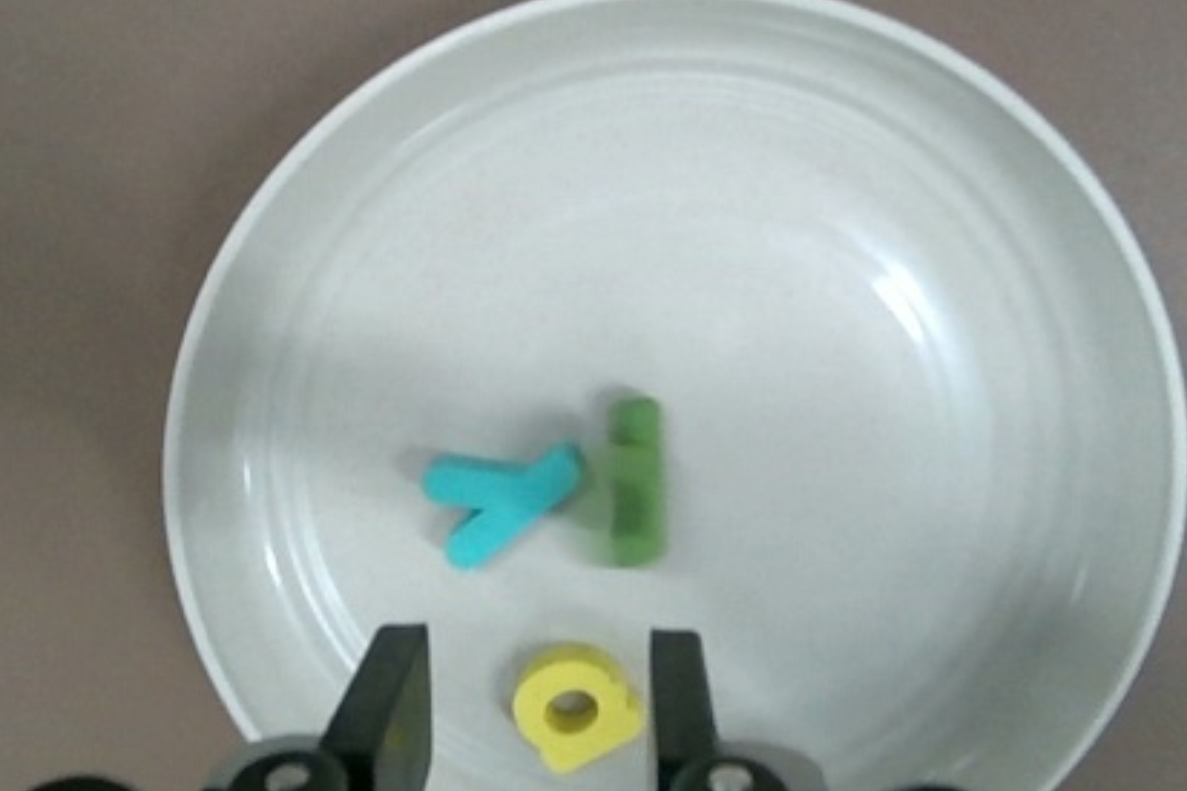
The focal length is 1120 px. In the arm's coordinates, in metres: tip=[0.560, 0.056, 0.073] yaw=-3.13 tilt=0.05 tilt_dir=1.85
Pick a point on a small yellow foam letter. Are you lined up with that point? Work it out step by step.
Small yellow foam letter: at (573, 709)
Spot straight below the gripper: (557, 514)
Gap right in the picture ≈ 0.002 m
Gap up in the picture ≈ -0.046 m
Picture right, in the arm's axes = (cos(yaw), sin(yaw)) = (cos(-3.13), sin(-3.13)) = (-1.000, -0.012)
Picture up, in the arm's axes = (-sin(yaw), cos(yaw)) = (0.012, -1.000)
Move = gap right × picture right + gap up × picture up = 0.002 × (-1.000, -0.012) + (-0.046) × (0.012, -1.000) = (-0.003, 0.046) m
New position = tip + move = (0.560, 0.056) + (-0.003, 0.046) = (0.557, 0.102) m
Distance to move = √((-0.003)² + 0.046²) = 0.046 m
Lined up (within 0.02 m)? 0.046 ≥ 0.02, so no
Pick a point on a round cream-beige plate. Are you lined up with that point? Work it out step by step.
Round cream-beige plate: at (987, 320)
Spot straight below the gripper: (557, 514)
Gap right in the picture ≈ 0.088 m
Gap up in the picture ≈ 0.042 m
Picture right, in the arm's axes = (cos(yaw), sin(yaw)) = (cos(-3.13), sin(-3.13)) = (-1.000, -0.012)
Picture up, in the arm's axes = (-sin(yaw), cos(yaw)) = (0.012, -1.000)
Move = gap right × picture right + gap up × picture up = 0.088 × (-1.000, -0.012) + 0.042 × (0.012, -1.000) = (-0.087, -0.043) m
New position = tip + move = (0.560, 0.056) + (-0.087, -0.043) = (0.473, 0.013) m
Distance to move = √((-0.087)² + (-0.043)²) = 0.097 m
Lined up (within 0.02 m)? 0.097 ≥ 0.02, so no
